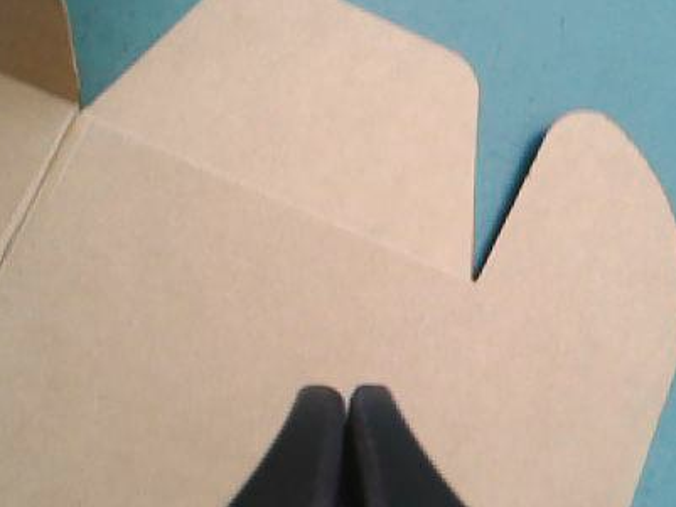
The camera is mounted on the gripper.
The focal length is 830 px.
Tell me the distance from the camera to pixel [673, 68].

In camera coordinates, pixel [673, 68] has a depth of 40.8 centimetres.

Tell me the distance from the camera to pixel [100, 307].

In camera coordinates, pixel [100, 307] has a depth of 34.2 centimetres.

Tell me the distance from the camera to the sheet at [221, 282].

In camera coordinates, the sheet at [221, 282] has a depth of 35.3 centimetres.

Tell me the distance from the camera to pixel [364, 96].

In camera coordinates, pixel [364, 96] has a depth of 37.6 centimetres.

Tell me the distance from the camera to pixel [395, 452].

In camera coordinates, pixel [395, 452] has a depth of 9.9 centimetres.

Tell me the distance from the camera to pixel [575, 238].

In camera coordinates, pixel [575, 238] has a depth of 38.5 centimetres.

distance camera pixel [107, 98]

In camera coordinates, pixel [107, 98] has a depth of 35.5 centimetres.

